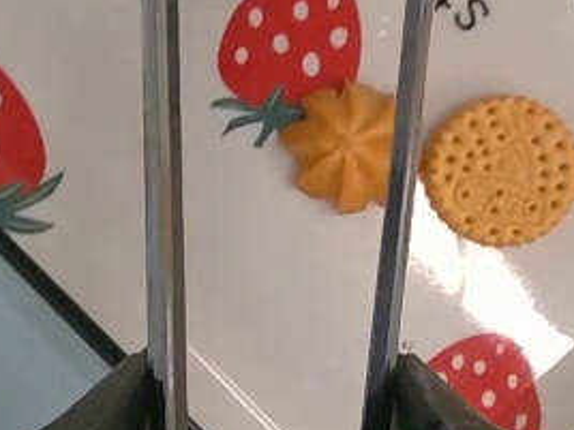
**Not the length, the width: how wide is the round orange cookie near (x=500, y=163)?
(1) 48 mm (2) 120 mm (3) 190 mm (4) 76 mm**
1

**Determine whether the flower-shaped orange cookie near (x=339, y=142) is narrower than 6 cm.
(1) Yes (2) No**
1

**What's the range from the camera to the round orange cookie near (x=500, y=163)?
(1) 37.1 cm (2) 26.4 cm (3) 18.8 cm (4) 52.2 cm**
2

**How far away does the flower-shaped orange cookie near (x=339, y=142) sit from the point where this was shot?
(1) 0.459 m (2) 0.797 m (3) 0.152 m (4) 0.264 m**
4

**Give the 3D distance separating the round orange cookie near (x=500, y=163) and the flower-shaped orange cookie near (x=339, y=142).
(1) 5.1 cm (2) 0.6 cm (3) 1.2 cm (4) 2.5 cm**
1

